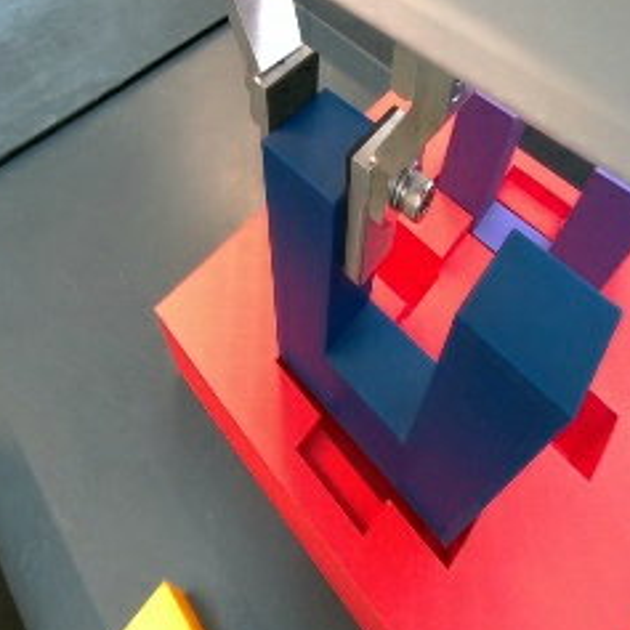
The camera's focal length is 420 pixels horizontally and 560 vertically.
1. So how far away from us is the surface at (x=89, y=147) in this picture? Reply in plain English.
Relative to the camera, the surface at (x=89, y=147) sits at a depth of 345 millimetres.
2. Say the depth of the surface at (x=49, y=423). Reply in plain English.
Measured from the camera, the surface at (x=49, y=423) is 246 millimetres away.
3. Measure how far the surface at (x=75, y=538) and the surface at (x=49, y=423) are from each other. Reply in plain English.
The straight-line distance between the surface at (x=75, y=538) and the surface at (x=49, y=423) is 58 millimetres.
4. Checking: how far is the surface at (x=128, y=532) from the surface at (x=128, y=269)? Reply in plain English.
The real-world distance between the surface at (x=128, y=532) and the surface at (x=128, y=269) is approximately 138 millimetres.
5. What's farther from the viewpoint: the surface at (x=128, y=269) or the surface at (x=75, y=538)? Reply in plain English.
From the camera's viewpoint, the farther of the surface at (x=128, y=269) and the surface at (x=75, y=538) is the surface at (x=128, y=269).
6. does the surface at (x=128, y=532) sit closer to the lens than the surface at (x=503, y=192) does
Yes.
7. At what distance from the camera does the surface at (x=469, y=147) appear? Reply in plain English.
The distance between the lens and the surface at (x=469, y=147) is 234 millimetres.
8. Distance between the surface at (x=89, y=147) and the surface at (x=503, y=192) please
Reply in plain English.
The distance from the surface at (x=89, y=147) to the surface at (x=503, y=192) is 329 millimetres.
